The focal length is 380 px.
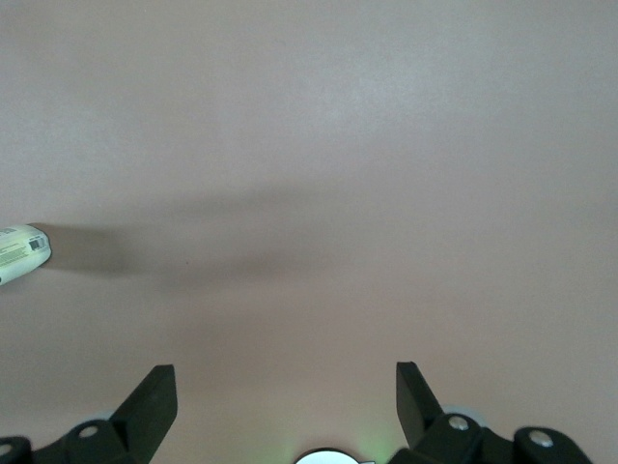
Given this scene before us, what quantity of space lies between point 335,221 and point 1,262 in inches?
18.33

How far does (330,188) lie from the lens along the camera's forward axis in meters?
0.570

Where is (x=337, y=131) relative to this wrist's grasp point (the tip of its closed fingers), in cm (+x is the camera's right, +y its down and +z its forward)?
(4.9, -20.9, 38.6)

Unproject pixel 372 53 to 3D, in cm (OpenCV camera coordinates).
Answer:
(8.6, -25.3, 52.4)

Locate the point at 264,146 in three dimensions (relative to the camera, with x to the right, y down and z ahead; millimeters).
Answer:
(-70, -129, 555)

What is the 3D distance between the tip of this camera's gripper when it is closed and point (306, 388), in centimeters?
53.4

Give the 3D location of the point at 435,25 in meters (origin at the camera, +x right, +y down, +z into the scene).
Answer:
(0.172, -0.289, 0.515)

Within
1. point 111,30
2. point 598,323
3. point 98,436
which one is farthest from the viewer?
point 598,323

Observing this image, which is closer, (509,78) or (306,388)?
(509,78)

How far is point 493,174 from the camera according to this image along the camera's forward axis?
1.851 ft

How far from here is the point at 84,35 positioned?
518 mm

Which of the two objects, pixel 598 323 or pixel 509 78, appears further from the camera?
pixel 598 323

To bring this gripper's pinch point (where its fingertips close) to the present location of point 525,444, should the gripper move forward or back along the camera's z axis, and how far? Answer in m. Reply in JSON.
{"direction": "back", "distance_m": 0.070}

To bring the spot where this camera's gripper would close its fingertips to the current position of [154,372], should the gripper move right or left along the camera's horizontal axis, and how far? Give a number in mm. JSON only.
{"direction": "left", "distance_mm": 55}

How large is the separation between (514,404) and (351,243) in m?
0.425

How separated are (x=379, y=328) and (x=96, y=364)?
49.4 cm

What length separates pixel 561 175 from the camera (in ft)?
1.849

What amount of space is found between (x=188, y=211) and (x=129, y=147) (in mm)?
126

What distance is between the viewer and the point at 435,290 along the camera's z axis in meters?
0.610

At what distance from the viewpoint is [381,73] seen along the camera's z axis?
53.0 centimetres

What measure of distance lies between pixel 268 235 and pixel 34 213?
0.368 m

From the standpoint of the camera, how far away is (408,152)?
55.7cm

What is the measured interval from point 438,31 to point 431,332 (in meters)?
0.462

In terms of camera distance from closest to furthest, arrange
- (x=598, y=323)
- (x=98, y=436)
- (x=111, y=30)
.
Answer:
(x=98, y=436) < (x=111, y=30) < (x=598, y=323)

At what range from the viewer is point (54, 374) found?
0.648 metres

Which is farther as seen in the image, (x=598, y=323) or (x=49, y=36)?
(x=598, y=323)

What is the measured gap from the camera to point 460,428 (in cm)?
10.1
